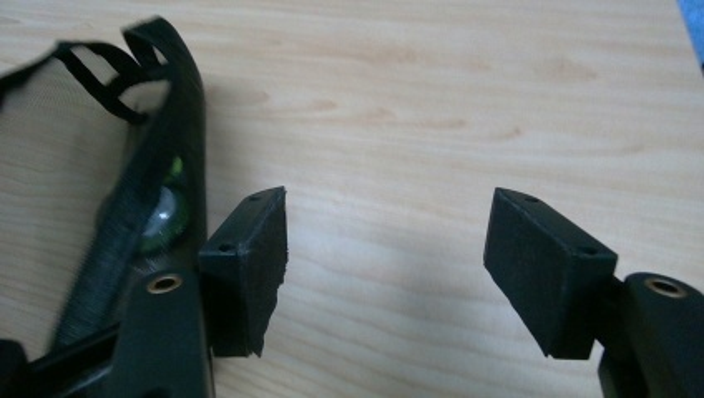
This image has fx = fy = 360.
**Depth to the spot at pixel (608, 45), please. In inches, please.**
Looks like 10.0 in.

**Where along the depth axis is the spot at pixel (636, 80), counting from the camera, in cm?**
Close to 23.2 cm.

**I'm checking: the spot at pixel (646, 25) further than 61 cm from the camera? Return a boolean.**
false

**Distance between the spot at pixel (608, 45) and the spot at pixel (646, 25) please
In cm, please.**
I get 3.9 cm.

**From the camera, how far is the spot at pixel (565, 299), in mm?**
The camera is 71 mm from the spot at pixel (565, 299).

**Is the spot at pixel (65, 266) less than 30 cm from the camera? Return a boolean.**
true

